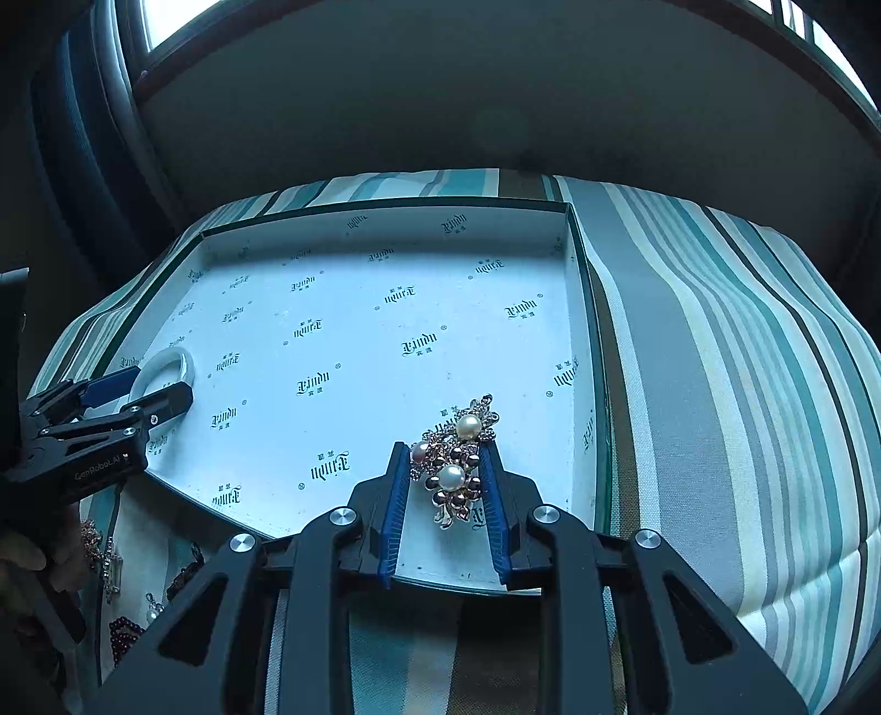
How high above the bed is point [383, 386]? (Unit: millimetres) 0
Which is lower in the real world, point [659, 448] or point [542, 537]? point [659, 448]
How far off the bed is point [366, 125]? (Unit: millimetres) 34
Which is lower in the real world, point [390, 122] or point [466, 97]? point [390, 122]
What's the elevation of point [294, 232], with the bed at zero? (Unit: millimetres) 25
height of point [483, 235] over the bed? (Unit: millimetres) 15
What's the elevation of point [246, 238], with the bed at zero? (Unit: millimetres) 27
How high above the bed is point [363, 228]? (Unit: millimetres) 21
